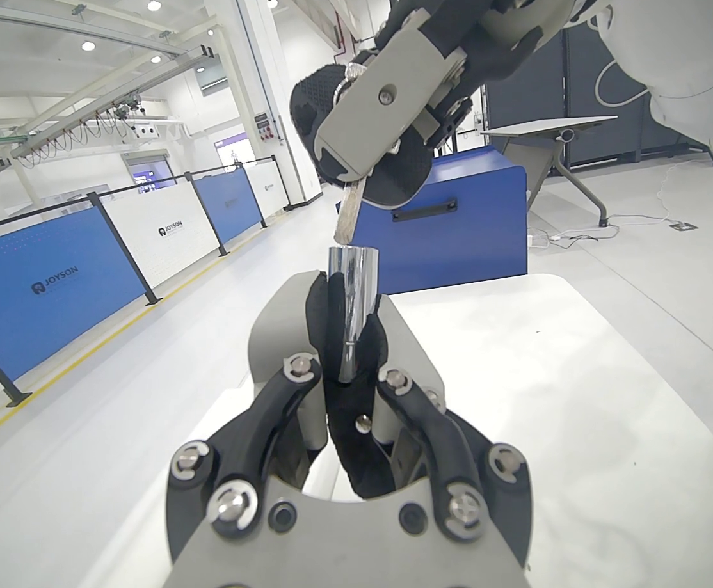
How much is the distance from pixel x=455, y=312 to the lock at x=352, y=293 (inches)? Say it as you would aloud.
twenty inches
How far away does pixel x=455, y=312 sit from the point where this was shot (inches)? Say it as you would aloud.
twenty-three inches
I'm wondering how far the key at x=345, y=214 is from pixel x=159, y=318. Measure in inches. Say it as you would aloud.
one hundred twenty-five inches
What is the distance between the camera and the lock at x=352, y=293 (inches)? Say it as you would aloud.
five inches
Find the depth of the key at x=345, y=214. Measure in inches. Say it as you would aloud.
five inches
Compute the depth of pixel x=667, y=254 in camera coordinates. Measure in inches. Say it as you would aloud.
sixty-five inches
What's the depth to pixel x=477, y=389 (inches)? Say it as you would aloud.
sixteen inches
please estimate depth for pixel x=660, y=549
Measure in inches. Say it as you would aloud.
eight inches
